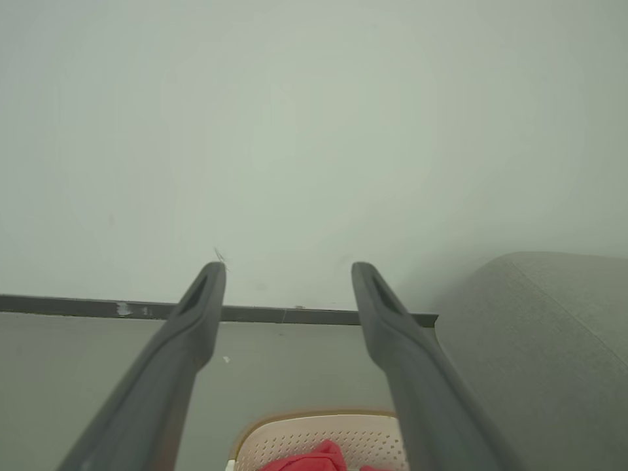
What's the camera depth reading for the point at <529, 75>? (Unit: cm) Round it. about 54 centimetres
I'm wondering how far the point at <529, 75> is from the point at <59, 163>. (Unit: cm) Round it. about 79 centimetres
What's the range from the camera to the point at <87, 290>? (Unit: cm) Round it. about 62 centimetres
How much depth separates the point at <34, 44> from the point at <59, 163>? (Unit: cm) Round it. about 9 centimetres
